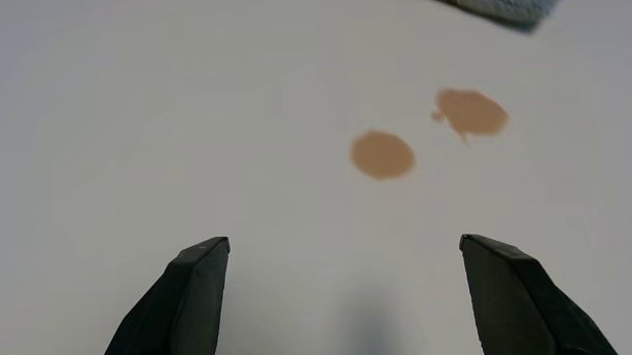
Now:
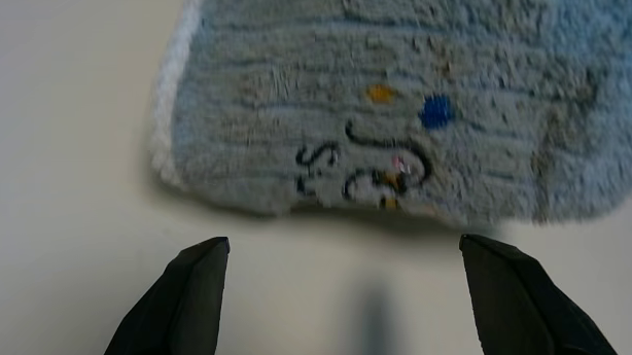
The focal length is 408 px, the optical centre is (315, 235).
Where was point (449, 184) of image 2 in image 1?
moved
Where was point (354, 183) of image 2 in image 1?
moved
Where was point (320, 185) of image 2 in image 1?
moved
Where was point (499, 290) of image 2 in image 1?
on the gripper
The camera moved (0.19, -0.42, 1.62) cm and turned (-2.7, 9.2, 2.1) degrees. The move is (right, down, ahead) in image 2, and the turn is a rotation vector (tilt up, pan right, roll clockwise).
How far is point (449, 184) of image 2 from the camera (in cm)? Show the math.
Match in image 1: it moved, so can't triangulate
Depth by eye: about 15.0 cm
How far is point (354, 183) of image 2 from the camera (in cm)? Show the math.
Match in image 1: it moved, so can't triangulate
Depth by eye: about 15.6 cm
